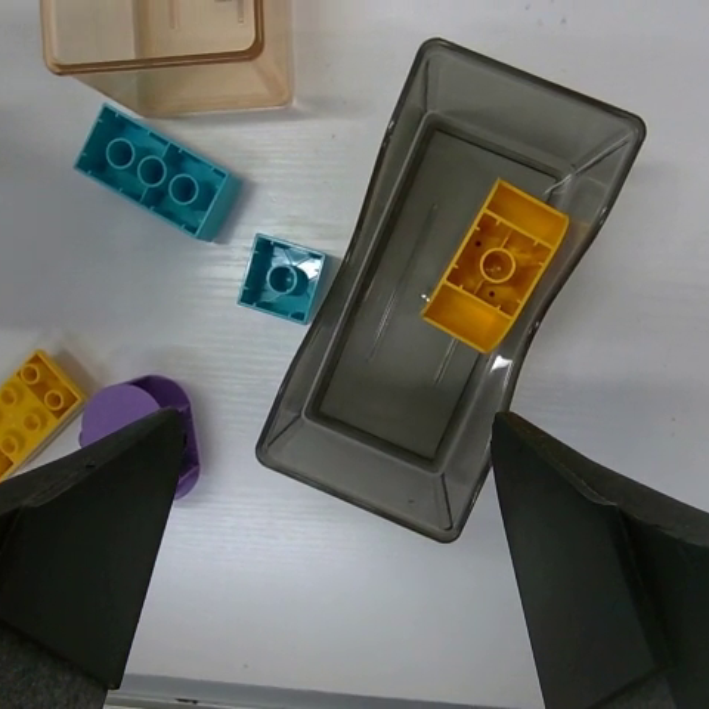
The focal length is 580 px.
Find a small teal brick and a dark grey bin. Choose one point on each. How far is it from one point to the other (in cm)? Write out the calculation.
Small teal brick: at (282, 278), depth ~ 25.2 cm
Dark grey bin: at (455, 525), depth ~ 20.6 cm
Gap across the image ~ 11.5 cm
Depth gap = 25.2 - 20.6 = 4.6 cm
Total distance = sqrt(gap across the image**2 + depth gap**2) = sqrt(11.5**2 + 4.6**2) = 12.4 cm
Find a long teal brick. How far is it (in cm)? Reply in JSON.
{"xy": [157, 172], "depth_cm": 25.4}
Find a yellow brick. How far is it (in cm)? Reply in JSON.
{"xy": [15, 415], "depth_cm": 26.7}
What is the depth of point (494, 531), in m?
0.270
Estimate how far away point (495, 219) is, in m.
0.215
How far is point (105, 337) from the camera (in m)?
0.278
